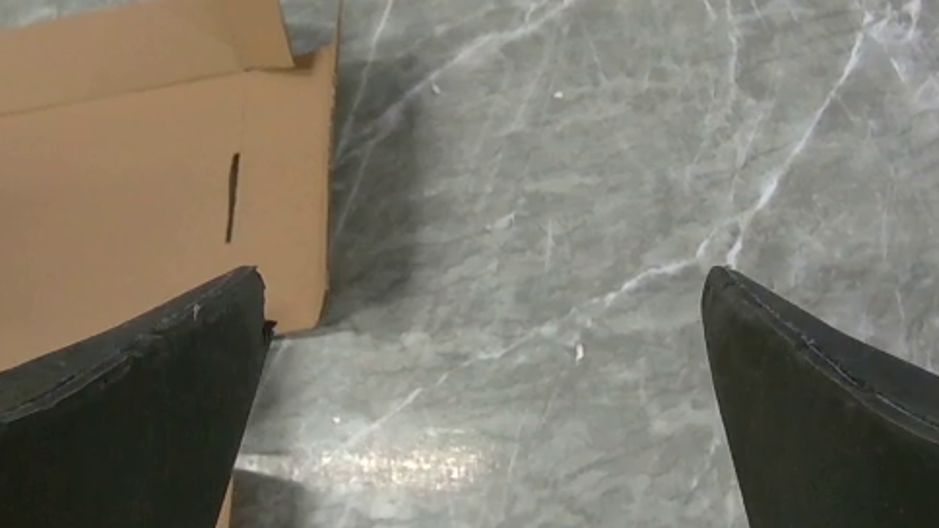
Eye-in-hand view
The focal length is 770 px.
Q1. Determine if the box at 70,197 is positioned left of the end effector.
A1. Yes.

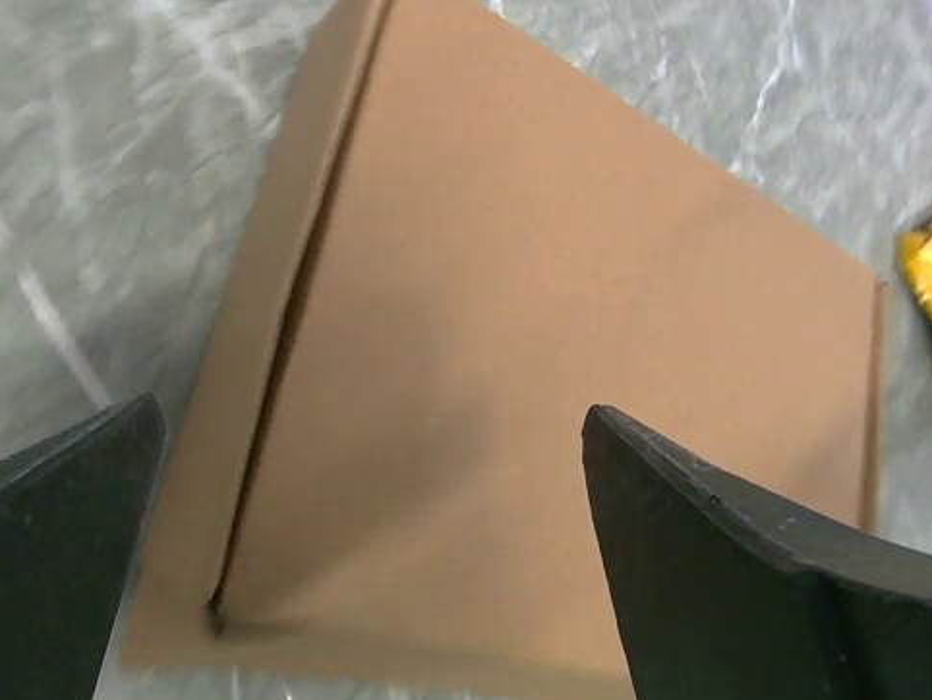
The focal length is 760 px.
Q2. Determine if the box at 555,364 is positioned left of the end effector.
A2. No.

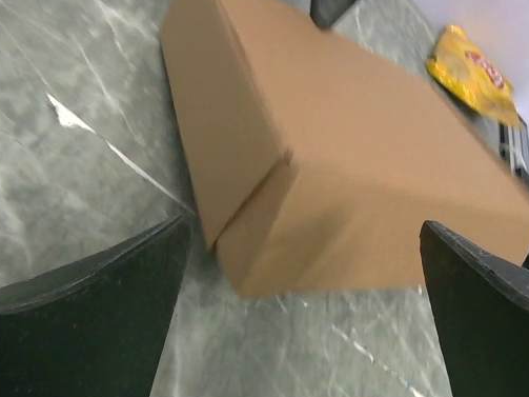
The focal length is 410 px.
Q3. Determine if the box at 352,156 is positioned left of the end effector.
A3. No.

